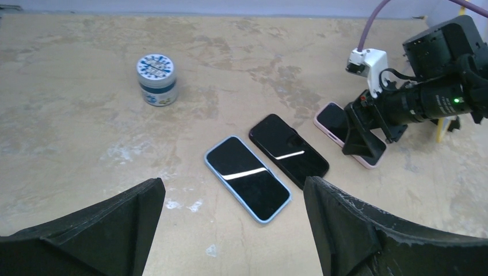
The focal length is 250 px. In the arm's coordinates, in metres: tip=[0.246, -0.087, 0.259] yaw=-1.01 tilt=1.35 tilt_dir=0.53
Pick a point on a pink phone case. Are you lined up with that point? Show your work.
Pink phone case: at (319, 126)
Spot straight below the gripper: (212, 240)
Offset right in the image ≈ 0.197 m
Offset up in the image ≈ 0.220 m
Image right, in the arm's axes = (cos(yaw), sin(yaw)) = (cos(-1.01), sin(-1.01)) = (0.532, -0.847)
Image up, in the arm's axes = (-sin(yaw), cos(yaw)) = (0.847, 0.532)
Move = offset right · image right + offset up · image up = 0.197 · (0.532, -0.847) + 0.220 · (0.847, 0.532) = (0.291, -0.050) m
Target = tip + move = (0.246, -0.087) + (0.291, -0.050) = (0.537, -0.137) m
Length of the move = √(0.291² + (-0.050)²) = 0.295 m
Lined up (within 0.02 m)? 0.295 ≥ 0.02, so no
